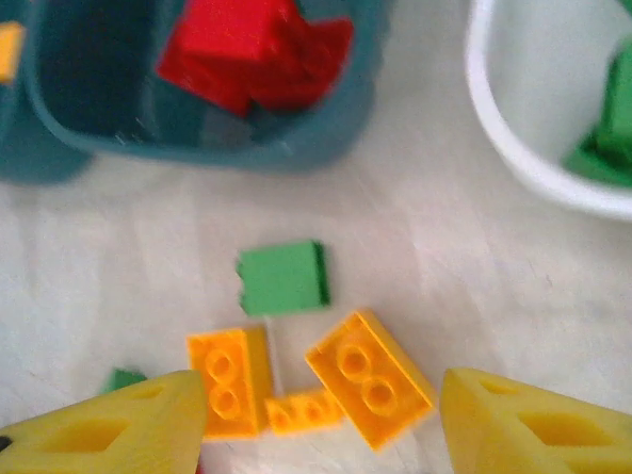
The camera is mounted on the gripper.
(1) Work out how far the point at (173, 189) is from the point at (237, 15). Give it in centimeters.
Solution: 10.8
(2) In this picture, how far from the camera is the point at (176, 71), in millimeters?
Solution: 214
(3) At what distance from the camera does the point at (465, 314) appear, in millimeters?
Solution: 181
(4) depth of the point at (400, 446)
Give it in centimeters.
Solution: 18.5
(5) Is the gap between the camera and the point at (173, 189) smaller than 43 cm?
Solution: yep
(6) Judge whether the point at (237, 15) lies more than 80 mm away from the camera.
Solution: yep
